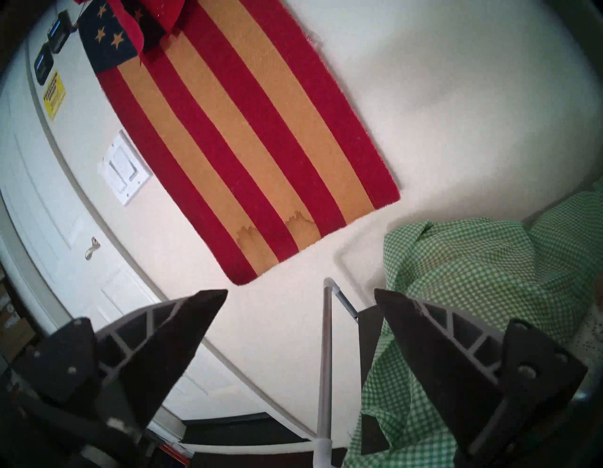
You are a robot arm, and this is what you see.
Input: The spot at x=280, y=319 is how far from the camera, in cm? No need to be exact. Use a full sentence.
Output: The range from the camera to the spot at x=280, y=319 is 51 cm.
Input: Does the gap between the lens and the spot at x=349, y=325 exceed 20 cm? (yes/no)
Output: yes
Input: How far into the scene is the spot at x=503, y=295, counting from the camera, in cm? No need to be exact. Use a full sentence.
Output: The spot at x=503, y=295 is at a depth of 20 cm.
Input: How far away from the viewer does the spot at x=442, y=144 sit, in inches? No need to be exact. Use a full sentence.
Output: The camera is separated from the spot at x=442, y=144 by 13 in.
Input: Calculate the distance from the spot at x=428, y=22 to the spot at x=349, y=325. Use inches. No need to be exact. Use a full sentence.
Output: The distance of the spot at x=428, y=22 from the spot at x=349, y=325 is about 22 in.
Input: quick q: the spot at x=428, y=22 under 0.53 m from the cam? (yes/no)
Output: yes
